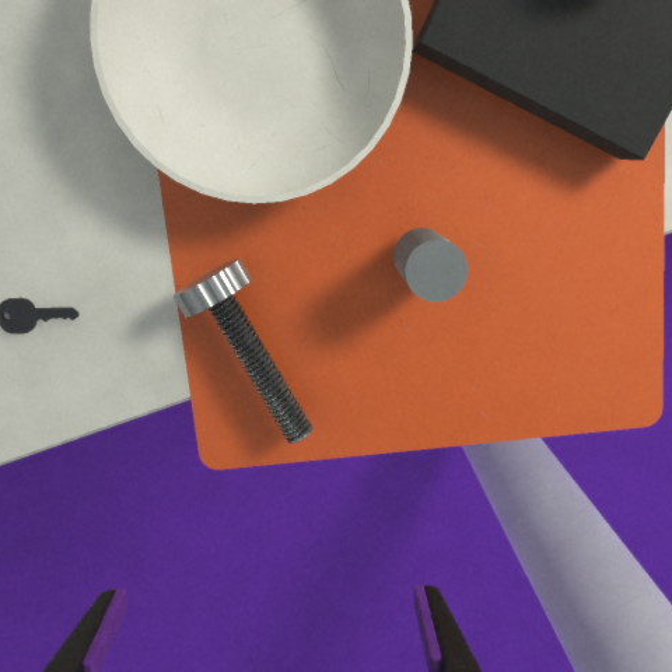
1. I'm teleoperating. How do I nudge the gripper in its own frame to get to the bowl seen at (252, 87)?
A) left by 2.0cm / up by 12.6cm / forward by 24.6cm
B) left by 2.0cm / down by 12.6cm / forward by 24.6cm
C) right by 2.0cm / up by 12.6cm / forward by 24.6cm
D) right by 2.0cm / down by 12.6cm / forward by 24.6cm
A)
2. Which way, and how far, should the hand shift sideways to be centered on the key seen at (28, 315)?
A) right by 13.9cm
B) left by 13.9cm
B)
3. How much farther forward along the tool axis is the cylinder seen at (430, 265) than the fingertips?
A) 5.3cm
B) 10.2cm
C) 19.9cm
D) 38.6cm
C)
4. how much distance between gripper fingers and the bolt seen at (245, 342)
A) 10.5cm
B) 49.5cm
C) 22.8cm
C)
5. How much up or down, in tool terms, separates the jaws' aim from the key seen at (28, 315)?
up by 1.3cm
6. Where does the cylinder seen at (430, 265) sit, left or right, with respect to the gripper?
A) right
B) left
A)
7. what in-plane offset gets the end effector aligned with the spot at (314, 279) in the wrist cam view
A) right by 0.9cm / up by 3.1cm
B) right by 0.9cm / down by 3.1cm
A)
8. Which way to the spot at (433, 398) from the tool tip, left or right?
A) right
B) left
A)
